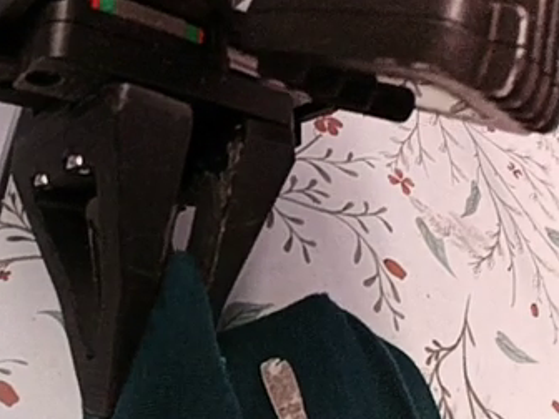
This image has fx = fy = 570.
Measure the straight-line distance from the spot at column 147, row 15 to the spot at column 7, row 20.
a. 31 mm
b. 65 mm
a
Tell me how far into the scene the spot at column 147, row 15 sits, measured from the camera.
a. 118 mm
b. 212 mm
a
closer one? the spot at column 40, row 315 / the spot at column 7, row 20
a. the spot at column 7, row 20
b. the spot at column 40, row 315
a
Which has the larger depth value, the spot at column 410, row 150 or the spot at column 531, row 331?
a. the spot at column 410, row 150
b. the spot at column 531, row 331
a
Say whether the spot at column 34, row 384 is located less than 280 mm from the camera that shot this.
a. No
b. Yes
b
Where along the depth axis is the spot at column 102, row 216, counting from the camera?
a. 120 mm
b. 237 mm
a
Tell me how far it is between the spot at column 40, row 315 and the spot at column 531, row 331.
a. 905 mm
b. 211 mm
c. 557 mm
d. 343 mm
b
